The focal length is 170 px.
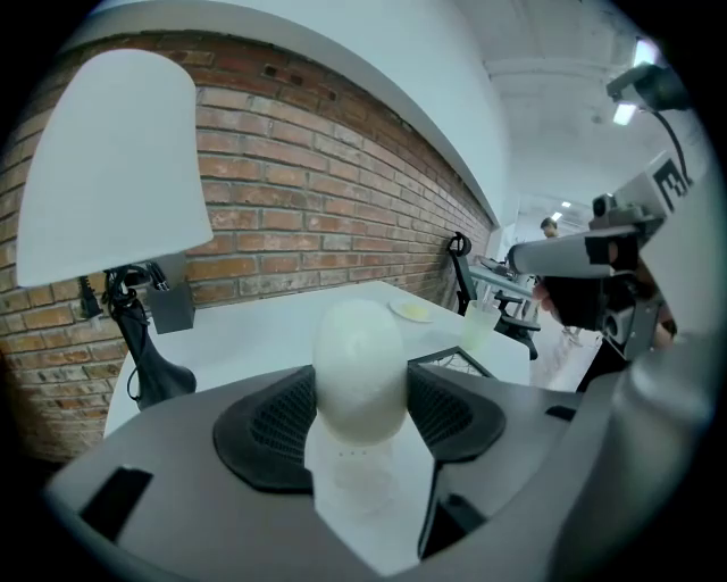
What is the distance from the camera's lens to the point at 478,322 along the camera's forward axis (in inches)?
12.34

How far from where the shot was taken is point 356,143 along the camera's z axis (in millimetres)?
450

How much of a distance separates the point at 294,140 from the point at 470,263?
2.11 m

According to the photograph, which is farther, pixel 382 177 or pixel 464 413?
pixel 382 177

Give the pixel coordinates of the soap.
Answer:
(359, 370)

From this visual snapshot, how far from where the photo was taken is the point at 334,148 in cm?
41.4

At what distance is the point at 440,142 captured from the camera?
0.58 metres

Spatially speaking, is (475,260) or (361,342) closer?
(361,342)

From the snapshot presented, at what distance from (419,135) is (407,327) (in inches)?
32.87

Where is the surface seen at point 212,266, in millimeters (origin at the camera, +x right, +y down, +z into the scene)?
(-346, -50, 323)

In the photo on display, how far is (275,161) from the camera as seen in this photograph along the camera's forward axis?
0.33 metres

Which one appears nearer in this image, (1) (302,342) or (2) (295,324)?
(1) (302,342)

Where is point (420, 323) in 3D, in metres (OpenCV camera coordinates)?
(0.153, 0.092, 0.429)

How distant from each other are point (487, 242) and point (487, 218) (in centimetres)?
58.8

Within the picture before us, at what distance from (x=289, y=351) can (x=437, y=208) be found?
102.4cm

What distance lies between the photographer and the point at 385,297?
1.876 feet

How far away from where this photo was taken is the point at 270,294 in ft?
1.46

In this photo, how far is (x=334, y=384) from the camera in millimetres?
86
